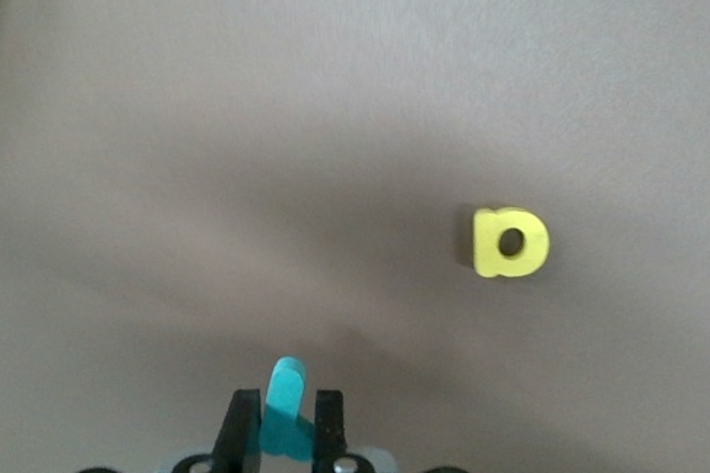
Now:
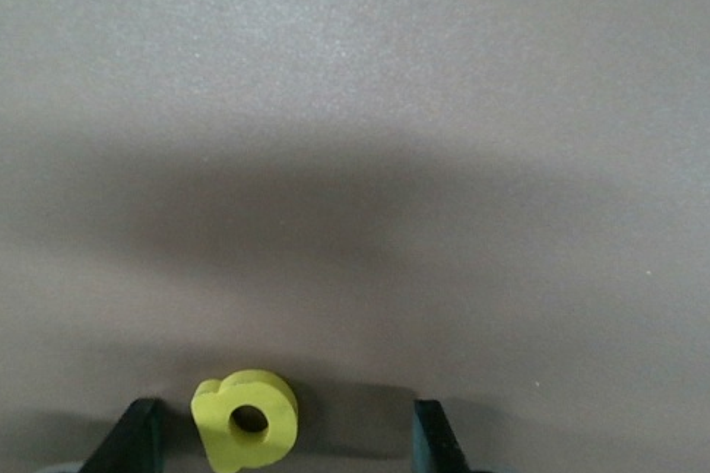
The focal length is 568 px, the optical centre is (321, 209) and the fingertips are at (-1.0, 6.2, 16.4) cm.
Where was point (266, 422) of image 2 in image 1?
[525, 245]
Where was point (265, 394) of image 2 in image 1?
[528, 223]
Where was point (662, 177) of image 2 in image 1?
out of view
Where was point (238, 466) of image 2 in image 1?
[496, 273]
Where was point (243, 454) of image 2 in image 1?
[502, 265]
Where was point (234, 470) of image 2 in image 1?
[492, 275]
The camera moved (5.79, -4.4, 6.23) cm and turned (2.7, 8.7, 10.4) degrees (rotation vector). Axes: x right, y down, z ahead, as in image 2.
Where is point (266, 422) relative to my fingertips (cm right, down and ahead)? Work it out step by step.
Match in image 1: (525, 245)
Lens distortion: small
Without the rotation = (525, 245) rotated by (-2.7, -8.7, -10.4) degrees = (438, 241)
Shift in y = 241 − 422 = -181 px
Pixels from centre = 241 − 209 = 32 px
Depth = (focal length × move down − pixels from centre × move ahead) / shift = (568 × (-4.4) − 32 × 6.23) / (-181) = (-2499.2 − 199.36) / (-181) = -2698.56 / (-181) = 14.9 cm
Right of the camera = (x − centre x) × depth / focal length = (266 − 321) × 14.9 / 568 = -1.4 cm
Down from the camera = (y − centre y) × depth / focal length = (422 − 209) × 14.9 / 568 = 5.6 cm
From the fingertips = (right, down, depth) − fingertips = (-1.4, 5.6, 14.9) − (-1.0, 6.2, 16.4) = (-0.4, -0.6, -1.5) cm
Between the fingers? yes
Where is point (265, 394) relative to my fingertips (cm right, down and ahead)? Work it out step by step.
Match in image 1: (528, 223)
Lens distortion: small
Without the rotation = (528, 223) rotated by (-2.7, -8.7, -10.4) degrees = (437, 220)
Shift in y = 220 − 394 = -174 px
Pixels from centre = 220 − 209 = 11 px
Depth = (focal length × move down − pixels from centre × move ahead) / shift = (568 × (-4.4) − 11 × 6.23) / (-174) = (-2499.2 − 68.53) / (-174) = -2567.73 / (-174) = 14.8 cm
Right of the camera = (x − centre x) × depth / focal length = (265 − 321) × 14.8 / 568 = -1.5 cm
Down from the camera = (y − centre y) × depth / focal length = (394 − 209) × 14.8 / 568 = 4.8 cm
From the fingertips = (right, down, depth) − fingertips = (-1.5, 4.8, 14.8) − (-1.0, 6.2, 16.4) = (-0.5, -1.4, -1.6) cm
Between the fingers? maybe
